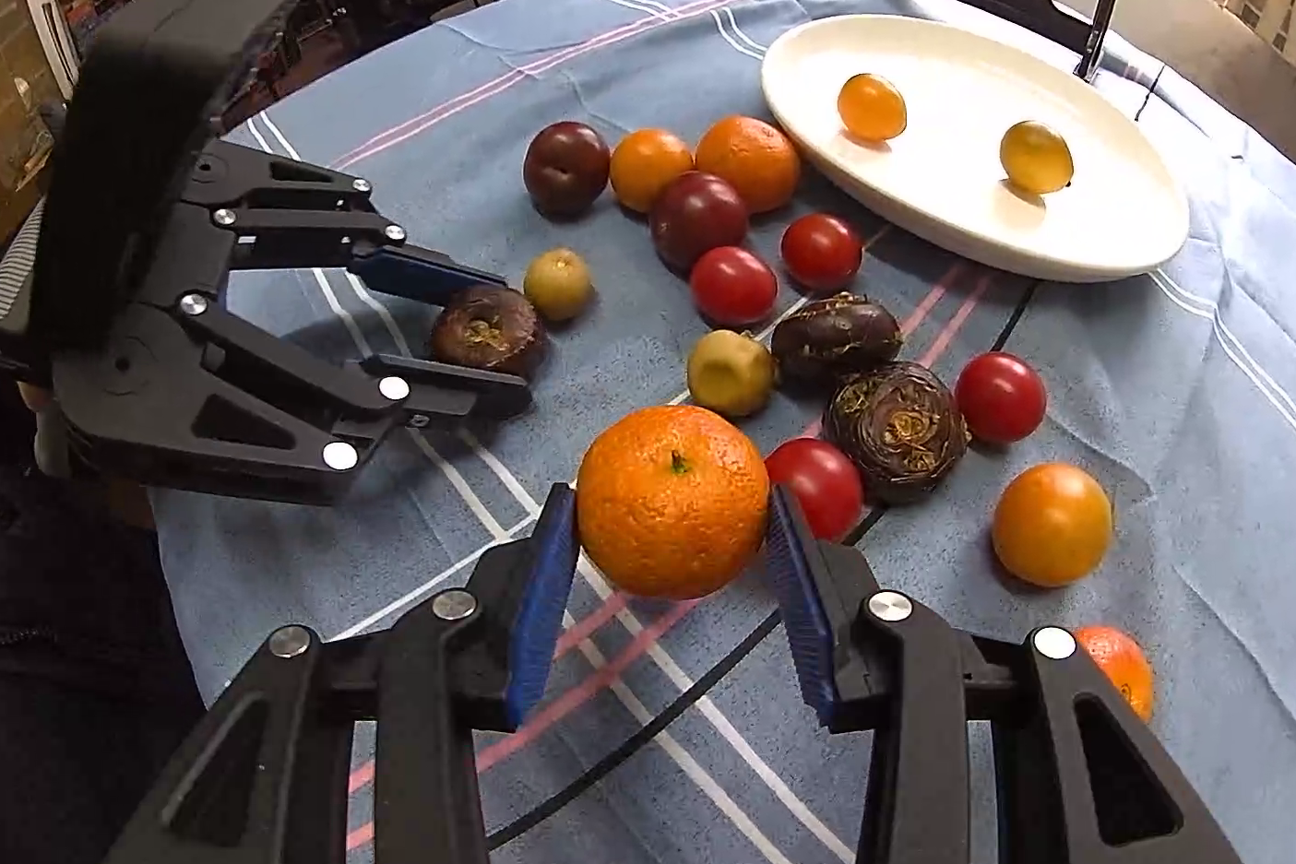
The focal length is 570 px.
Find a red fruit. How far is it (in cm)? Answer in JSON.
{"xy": [698, 211], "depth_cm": 20.5}
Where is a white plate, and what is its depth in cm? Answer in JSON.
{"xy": [1119, 219], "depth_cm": 23.4}
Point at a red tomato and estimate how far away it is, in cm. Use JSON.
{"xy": [816, 469], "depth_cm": 14.4}
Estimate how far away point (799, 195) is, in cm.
25.3
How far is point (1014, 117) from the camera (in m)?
0.298
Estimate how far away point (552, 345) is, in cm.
20.3
